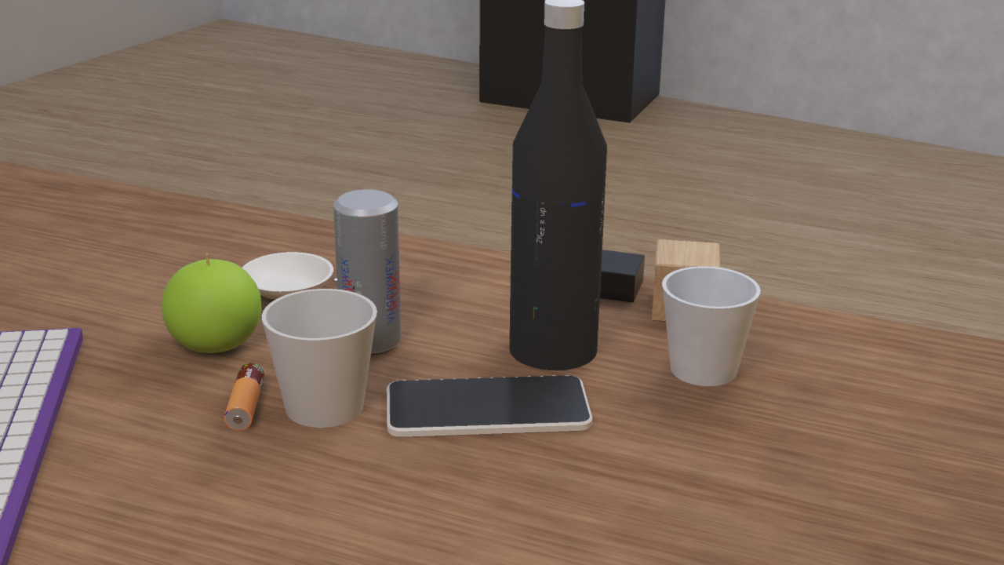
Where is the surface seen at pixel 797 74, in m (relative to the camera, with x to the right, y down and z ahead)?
(0.897, -0.632, 3.952)

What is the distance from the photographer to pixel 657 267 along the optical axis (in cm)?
115.1

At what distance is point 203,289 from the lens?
1.068 meters

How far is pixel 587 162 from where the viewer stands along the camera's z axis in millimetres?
1017

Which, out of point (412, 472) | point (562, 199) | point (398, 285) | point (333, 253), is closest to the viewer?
point (412, 472)

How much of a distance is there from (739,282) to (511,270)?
0.190 m

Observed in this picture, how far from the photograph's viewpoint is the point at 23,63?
4.283 m

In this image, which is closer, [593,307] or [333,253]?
[593,307]

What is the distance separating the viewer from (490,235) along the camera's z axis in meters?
3.170

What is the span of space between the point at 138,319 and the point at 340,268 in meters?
0.214

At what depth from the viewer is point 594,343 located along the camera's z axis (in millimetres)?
1102

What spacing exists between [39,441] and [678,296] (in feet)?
1.700

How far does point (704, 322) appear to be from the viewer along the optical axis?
3.395 feet

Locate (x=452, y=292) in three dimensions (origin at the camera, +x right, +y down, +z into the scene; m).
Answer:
(-0.046, 0.009, 1.224)

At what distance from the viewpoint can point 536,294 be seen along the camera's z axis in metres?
1.064

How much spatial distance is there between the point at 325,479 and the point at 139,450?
5.80 inches

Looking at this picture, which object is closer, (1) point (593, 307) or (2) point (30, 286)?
(1) point (593, 307)
